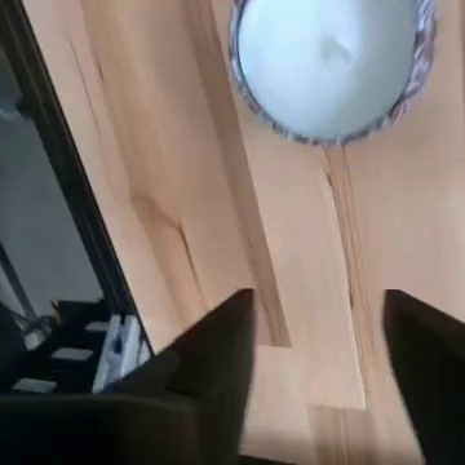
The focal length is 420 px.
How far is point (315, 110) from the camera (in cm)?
13.2
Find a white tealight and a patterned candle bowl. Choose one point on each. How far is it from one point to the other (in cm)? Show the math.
White tealight: pixel (326, 49), depth ≈ 12.3 cm
Patterned candle bowl: pixel (424, 53), depth ≈ 12.0 cm
Gap across the image ≈ 2.8 cm
Depth gap = 12.3 - 12.0 = 0.3 cm
Distance = √(gap across the image² + depth gap²) = √(2.8² + 0.3²) = 2.8 cm
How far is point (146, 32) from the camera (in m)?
0.177
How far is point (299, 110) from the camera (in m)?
0.134
